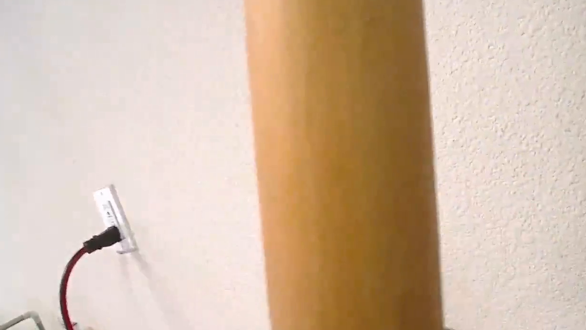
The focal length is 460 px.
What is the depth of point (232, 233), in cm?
60.6
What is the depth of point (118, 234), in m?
0.736
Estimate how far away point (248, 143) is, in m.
0.543
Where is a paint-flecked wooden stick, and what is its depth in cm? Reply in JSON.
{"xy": [337, 64], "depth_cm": 7.8}
